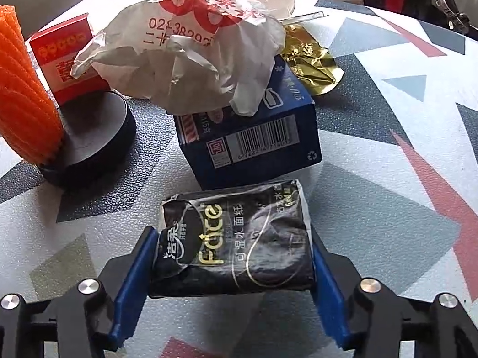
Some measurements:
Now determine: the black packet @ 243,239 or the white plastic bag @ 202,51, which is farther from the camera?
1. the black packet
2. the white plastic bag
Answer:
2
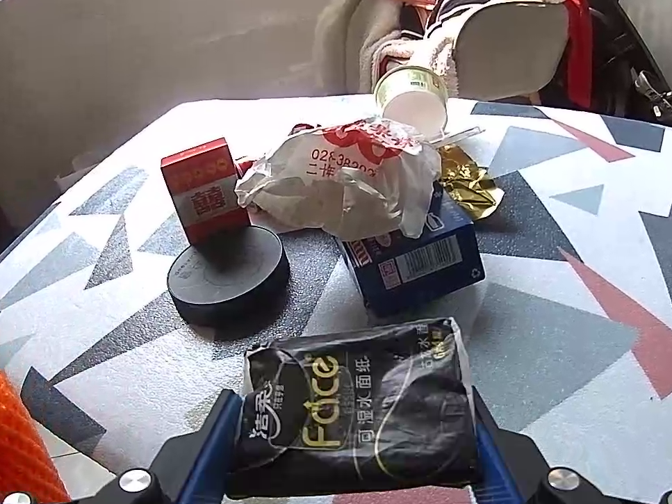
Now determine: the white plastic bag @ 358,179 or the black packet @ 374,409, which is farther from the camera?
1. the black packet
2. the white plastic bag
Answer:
2
